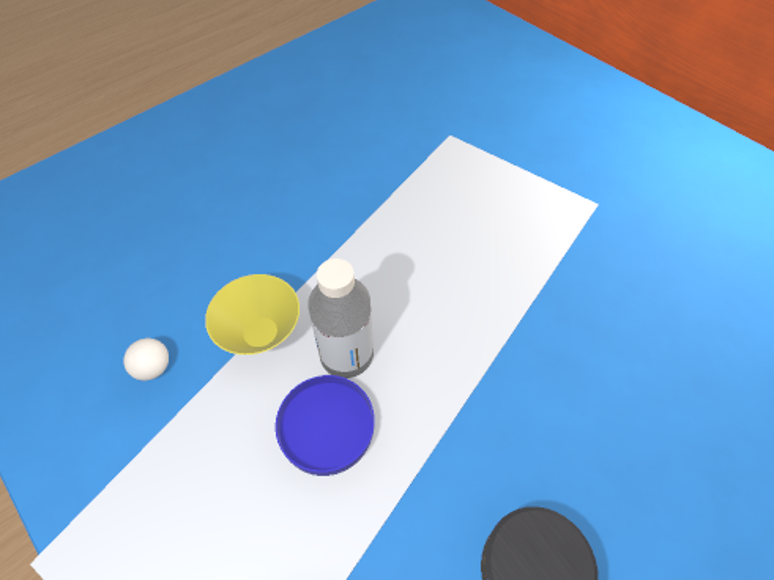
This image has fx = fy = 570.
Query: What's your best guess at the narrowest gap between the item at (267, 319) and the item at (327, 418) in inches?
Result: approximately 1.7 inches
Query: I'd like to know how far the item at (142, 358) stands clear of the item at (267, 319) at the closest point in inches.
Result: approximately 1.9 inches
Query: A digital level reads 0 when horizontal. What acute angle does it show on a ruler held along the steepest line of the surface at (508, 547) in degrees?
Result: approximately 0°
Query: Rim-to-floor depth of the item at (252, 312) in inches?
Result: approximately 1.5 inches
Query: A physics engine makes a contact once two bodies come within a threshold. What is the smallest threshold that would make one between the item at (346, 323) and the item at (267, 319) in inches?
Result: approximately 0.8 inches
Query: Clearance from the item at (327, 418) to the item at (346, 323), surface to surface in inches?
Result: approximately 0.2 inches
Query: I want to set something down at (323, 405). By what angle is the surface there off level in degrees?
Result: approximately 0°
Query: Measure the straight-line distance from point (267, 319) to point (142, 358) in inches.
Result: approximately 4.8 inches
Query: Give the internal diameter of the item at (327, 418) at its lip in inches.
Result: approximately 3.4 inches
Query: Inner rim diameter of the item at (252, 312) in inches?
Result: approximately 3.4 inches
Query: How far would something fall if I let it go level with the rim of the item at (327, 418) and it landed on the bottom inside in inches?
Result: approximately 0.5 inches
